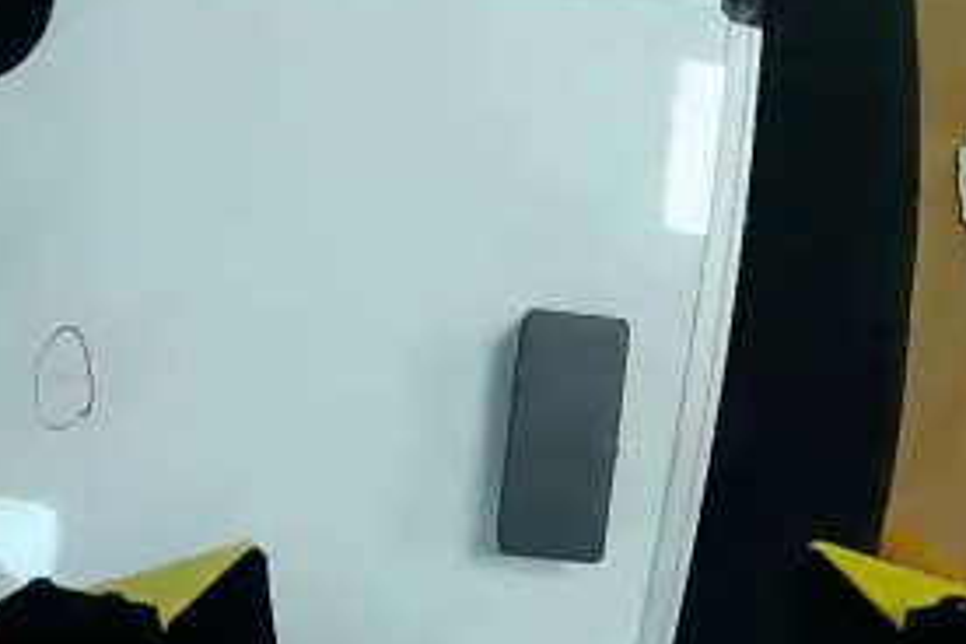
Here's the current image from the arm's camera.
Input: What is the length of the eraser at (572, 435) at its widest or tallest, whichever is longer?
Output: approx. 0.107 m
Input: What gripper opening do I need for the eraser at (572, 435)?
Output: approx. 0.050 m
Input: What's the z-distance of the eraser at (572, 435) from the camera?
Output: approx. 0.315 m
